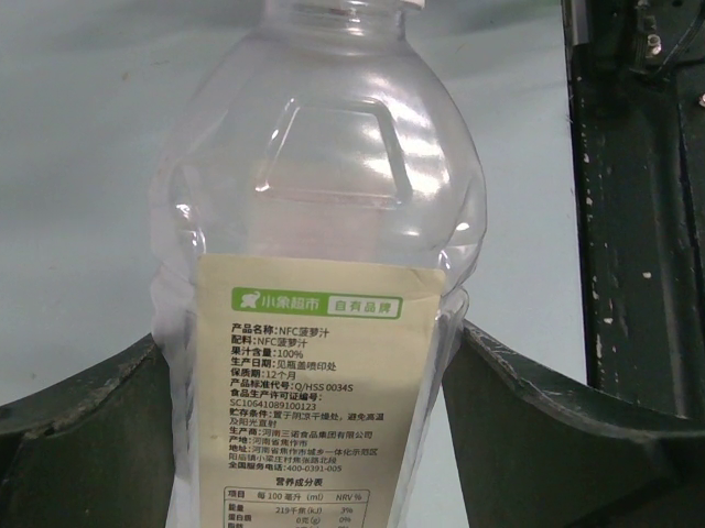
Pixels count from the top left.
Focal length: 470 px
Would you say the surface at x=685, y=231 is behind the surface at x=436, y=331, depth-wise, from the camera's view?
Yes.
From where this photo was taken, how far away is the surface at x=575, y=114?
14.0 inches.
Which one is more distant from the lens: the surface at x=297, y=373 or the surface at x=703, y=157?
The surface at x=703, y=157.
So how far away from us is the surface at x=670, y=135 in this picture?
13.0 inches.
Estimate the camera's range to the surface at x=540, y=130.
14.2 inches.
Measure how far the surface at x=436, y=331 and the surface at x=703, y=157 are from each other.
12.1 inches.
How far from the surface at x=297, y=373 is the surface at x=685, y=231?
12.1 inches.
